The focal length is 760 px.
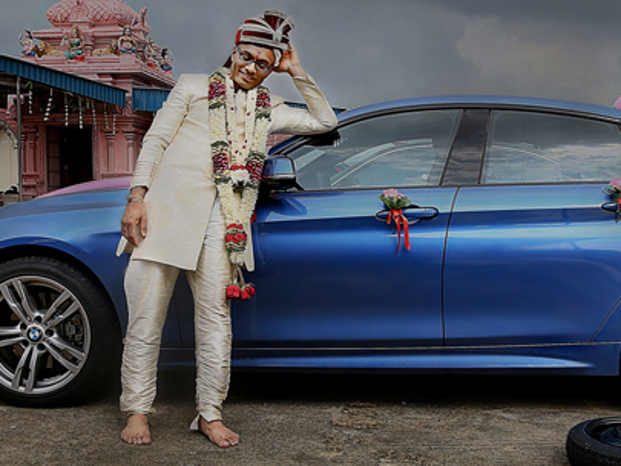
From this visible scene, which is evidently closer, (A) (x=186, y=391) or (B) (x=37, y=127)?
(A) (x=186, y=391)

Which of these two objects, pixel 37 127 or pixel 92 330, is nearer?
pixel 92 330

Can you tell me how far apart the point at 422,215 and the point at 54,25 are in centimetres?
2504

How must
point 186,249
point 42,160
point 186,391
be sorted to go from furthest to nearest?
point 42,160
point 186,391
point 186,249

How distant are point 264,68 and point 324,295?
3.44ft

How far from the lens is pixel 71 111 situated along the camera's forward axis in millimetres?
24037

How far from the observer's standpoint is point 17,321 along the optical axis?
12.9ft

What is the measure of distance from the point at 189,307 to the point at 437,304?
3.83 ft

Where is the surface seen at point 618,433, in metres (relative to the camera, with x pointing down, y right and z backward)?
(0.78, 1.19, -2.81)

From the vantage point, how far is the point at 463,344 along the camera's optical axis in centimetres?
344

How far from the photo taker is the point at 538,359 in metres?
3.40

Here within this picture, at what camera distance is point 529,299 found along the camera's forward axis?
337cm

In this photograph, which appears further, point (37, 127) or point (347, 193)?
point (37, 127)

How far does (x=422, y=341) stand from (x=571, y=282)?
2.40 ft

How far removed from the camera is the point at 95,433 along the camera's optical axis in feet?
11.3

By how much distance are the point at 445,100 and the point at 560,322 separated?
122cm

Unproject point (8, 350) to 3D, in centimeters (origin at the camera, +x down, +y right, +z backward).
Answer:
(58, -147, -398)

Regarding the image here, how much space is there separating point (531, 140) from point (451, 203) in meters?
0.54

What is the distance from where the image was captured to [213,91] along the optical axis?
11.1ft

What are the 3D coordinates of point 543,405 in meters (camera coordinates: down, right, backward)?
(0.87, 1.18, -3.72)

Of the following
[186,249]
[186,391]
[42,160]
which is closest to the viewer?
[186,249]

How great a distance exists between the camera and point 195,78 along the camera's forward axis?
3.49 meters

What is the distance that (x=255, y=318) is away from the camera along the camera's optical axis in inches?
141
